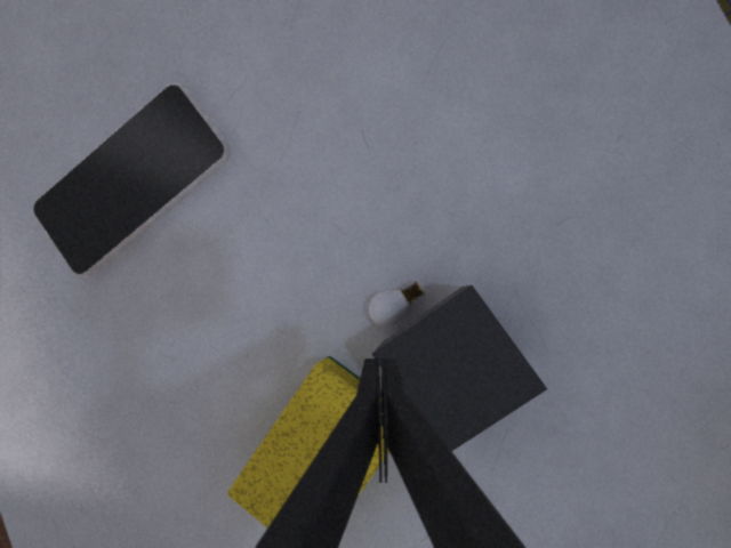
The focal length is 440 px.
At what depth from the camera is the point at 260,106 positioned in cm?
31.7

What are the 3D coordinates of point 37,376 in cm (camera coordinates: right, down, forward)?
(-24.6, 7.7, 33.3)

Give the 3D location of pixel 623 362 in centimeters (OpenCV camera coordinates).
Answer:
(16.0, 5.5, 27.6)

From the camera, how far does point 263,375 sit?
0.309 metres

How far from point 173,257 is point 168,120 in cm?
9.8

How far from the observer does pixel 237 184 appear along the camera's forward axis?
0.317 meters

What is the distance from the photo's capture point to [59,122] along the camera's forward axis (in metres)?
0.339

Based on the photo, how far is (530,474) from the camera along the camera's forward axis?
0.923ft

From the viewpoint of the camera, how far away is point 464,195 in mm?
294

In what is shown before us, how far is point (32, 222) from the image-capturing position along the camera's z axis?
1.113ft

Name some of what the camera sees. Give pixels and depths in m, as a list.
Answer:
- phone (130, 180): 0.320 m
- bulb (393, 304): 0.277 m
- sponge (297, 441): 0.270 m
- cube (462, 367): 0.228 m

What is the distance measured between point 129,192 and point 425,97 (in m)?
0.220

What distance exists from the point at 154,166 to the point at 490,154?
0.769 feet

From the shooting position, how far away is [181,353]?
318 millimetres

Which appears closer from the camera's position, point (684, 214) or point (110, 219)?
point (684, 214)

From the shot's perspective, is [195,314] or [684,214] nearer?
[684,214]

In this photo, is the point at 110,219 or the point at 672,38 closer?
the point at 672,38

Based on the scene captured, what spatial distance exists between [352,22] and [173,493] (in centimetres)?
35.5
